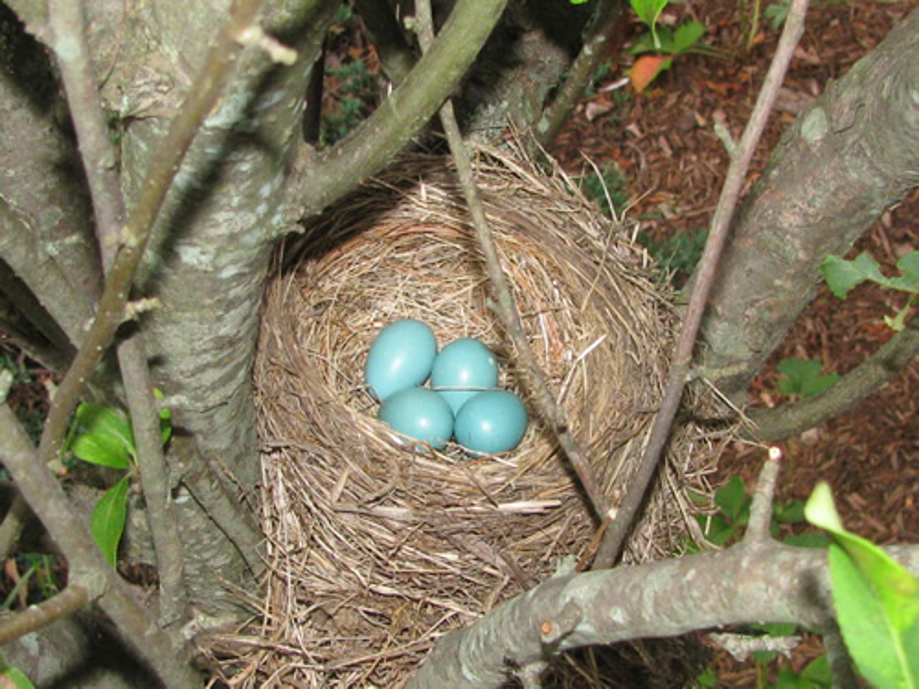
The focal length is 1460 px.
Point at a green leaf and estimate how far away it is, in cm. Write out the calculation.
Pixel: (111, 519)
Endpoints: (109, 563), (124, 476)
Span in pixels = sqrt((124 - 109)^2 + (563 - 476)^2) = 88 px
Real span: about 3.0 cm
Depth = focal length * real span / span in pixels = 1460 * 3.0 / 88 = 49.8 cm
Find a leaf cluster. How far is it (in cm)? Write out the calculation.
Pixel: (111, 452)
Endpoints: (109, 408), (113, 566)
Span in pixels = sqrt((113 - 109)^2 + (566 - 408)^2) = 158 px
Real span: about 5.5 cm
Depth = focal length * real span / span in pixels = 1460 * 5.5 / 158 = 50.8 cm
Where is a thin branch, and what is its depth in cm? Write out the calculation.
Pixel: (219, 504)
Endpoints: (175, 438), (263, 570)
Span in pixels = sqrt((263 - 175)^2 + (570 - 438)^2) = 159 px
Real span: about 6.2 cm
Depth = focal length * real span / span in pixels = 1460 * 6.2 / 159 = 56.9 cm
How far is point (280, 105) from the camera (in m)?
0.472
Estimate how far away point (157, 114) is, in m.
0.457
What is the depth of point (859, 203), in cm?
57.0
